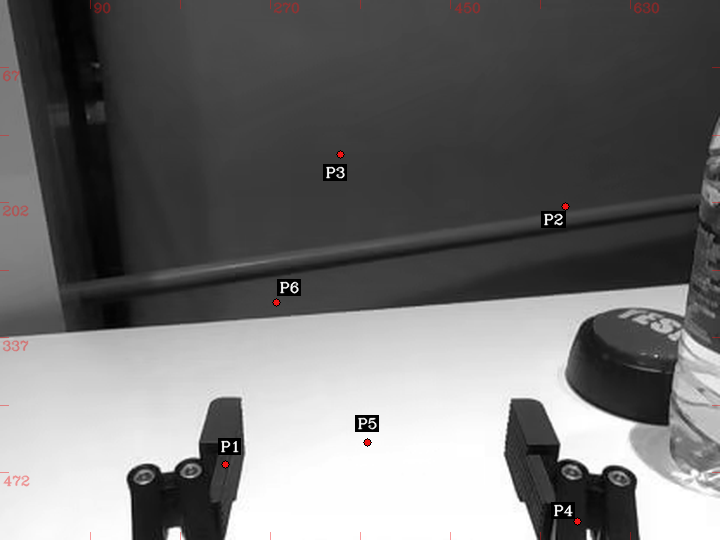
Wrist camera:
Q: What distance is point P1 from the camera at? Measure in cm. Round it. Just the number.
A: 15
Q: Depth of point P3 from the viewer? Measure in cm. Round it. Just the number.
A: 87
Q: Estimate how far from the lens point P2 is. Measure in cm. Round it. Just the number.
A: 101
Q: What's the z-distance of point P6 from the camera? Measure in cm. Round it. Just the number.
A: 93
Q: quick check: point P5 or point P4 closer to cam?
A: point P4
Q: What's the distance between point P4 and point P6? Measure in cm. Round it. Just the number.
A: 80
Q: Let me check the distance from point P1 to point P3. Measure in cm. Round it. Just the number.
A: 74
